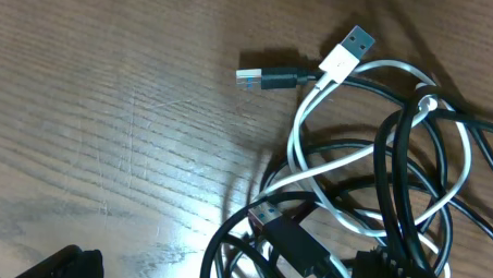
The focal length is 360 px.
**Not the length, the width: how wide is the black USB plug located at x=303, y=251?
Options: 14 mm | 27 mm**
14 mm

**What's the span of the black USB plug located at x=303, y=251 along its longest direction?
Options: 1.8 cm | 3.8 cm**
3.8 cm

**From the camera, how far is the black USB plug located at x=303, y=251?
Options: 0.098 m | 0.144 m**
0.144 m

